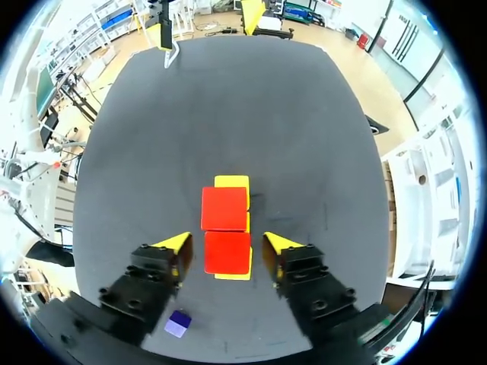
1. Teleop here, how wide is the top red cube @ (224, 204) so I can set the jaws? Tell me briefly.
About 30 millimeters across.
